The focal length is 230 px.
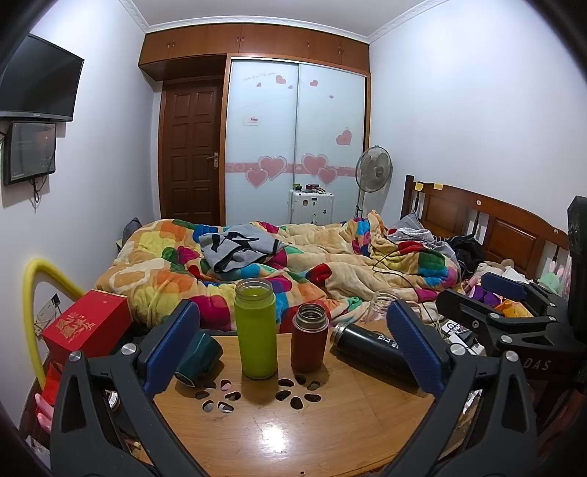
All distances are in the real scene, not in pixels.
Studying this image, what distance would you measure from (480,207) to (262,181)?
6.352 ft

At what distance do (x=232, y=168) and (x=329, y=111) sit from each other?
117.6cm

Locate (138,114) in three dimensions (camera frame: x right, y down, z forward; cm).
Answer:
(-171.0, -135.4, 177.0)

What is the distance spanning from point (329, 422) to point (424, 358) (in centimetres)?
29.5

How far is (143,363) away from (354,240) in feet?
3.856

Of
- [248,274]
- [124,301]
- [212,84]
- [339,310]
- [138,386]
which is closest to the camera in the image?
[138,386]

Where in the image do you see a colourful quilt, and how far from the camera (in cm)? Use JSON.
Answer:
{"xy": [294, 264], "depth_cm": 91.9}

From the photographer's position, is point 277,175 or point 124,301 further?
point 277,175

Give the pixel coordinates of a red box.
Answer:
(86, 327)

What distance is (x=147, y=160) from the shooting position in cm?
220.9

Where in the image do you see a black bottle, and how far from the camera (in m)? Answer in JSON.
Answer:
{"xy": [371, 352], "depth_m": 0.355}

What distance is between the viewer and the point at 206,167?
257.2cm

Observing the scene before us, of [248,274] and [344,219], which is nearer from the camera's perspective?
[248,274]

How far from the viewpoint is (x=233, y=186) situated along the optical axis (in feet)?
7.178

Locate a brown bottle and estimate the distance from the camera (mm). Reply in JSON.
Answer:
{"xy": [309, 343], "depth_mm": 338}

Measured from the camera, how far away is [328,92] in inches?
79.57

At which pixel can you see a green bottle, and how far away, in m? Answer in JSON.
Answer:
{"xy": [256, 333], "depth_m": 0.307}

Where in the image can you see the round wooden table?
[264,433]

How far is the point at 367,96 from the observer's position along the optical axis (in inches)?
82.11

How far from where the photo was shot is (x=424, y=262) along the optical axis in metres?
0.831

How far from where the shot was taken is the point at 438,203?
1.363 metres

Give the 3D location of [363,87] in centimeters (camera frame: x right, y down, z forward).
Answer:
(79.0, -169.9, 205.8)

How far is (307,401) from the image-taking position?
298mm
